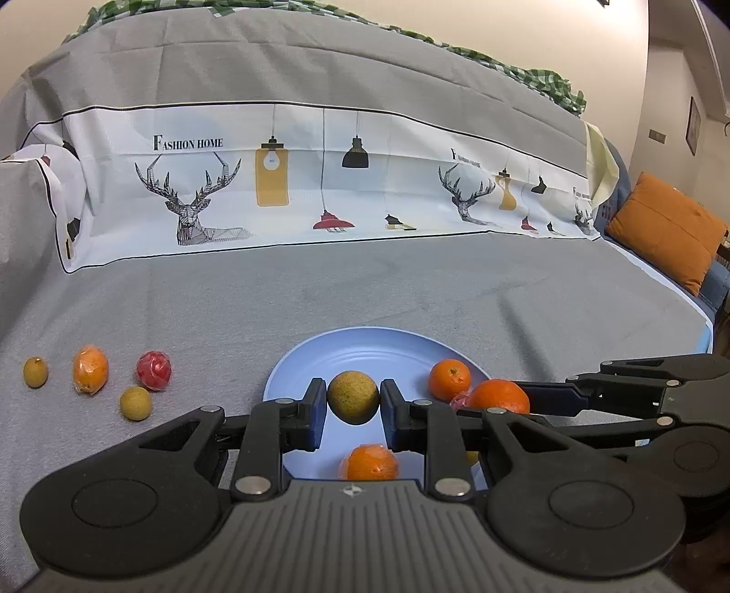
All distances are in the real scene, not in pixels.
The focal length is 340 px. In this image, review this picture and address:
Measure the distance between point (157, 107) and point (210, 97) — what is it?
0.097 m

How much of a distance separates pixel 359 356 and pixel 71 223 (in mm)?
463

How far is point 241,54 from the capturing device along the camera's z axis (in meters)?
0.465

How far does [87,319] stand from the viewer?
28.7 centimetres

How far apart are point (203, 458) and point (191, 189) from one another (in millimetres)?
562

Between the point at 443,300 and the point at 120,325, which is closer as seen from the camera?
the point at 120,325

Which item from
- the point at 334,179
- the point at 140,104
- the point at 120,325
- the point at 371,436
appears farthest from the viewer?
the point at 334,179

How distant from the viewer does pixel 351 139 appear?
0.612m

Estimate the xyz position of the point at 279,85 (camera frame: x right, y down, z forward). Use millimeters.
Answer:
(-142, -404, 518)

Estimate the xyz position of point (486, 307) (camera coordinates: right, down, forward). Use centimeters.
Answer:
(18.1, 0.2, 45.4)

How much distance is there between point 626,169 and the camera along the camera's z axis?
1.147 m

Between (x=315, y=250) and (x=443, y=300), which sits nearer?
(x=443, y=300)

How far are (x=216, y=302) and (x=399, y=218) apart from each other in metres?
0.447

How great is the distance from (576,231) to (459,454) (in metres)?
1.241

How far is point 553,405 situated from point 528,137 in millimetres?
941

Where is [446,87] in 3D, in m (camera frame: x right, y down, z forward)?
(0.211, -0.514, 0.661)

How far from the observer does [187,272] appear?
1.323 ft

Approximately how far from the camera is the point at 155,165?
461mm

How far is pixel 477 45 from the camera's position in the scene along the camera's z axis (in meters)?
0.763

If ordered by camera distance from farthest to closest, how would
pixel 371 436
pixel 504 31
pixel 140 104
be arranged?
pixel 504 31, pixel 140 104, pixel 371 436

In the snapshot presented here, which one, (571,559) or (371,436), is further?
(371,436)

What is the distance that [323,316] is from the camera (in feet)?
1.238

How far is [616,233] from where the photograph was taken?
1.163 meters
